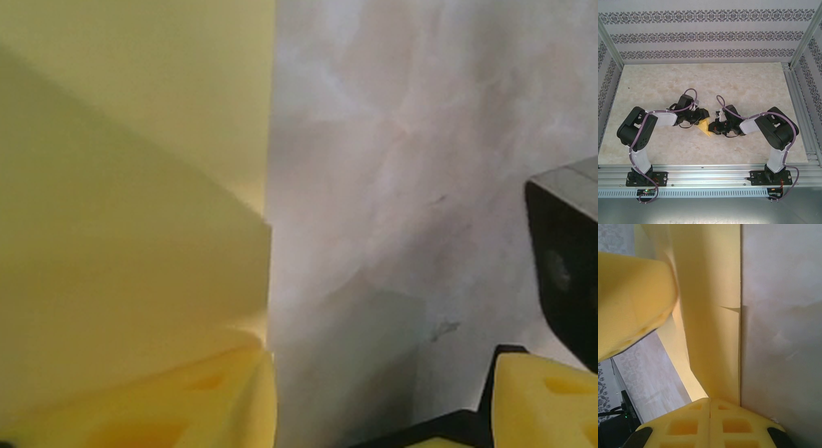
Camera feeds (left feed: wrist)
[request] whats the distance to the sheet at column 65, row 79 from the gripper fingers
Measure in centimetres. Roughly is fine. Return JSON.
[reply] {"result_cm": 6}
